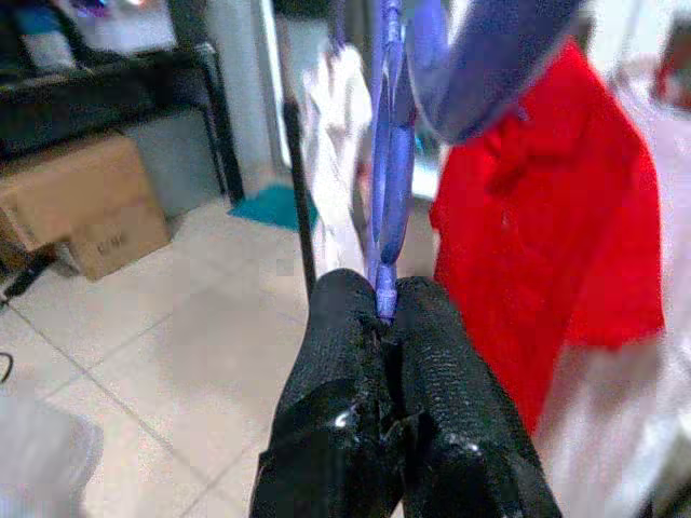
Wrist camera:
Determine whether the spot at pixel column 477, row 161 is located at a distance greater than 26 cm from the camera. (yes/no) yes
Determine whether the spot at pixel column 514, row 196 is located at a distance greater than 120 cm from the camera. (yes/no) no
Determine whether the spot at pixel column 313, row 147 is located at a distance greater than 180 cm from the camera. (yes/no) no
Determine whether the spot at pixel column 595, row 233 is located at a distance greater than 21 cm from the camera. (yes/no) yes
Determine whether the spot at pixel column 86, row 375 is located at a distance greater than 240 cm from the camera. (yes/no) no
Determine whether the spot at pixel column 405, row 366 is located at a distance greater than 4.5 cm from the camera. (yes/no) yes
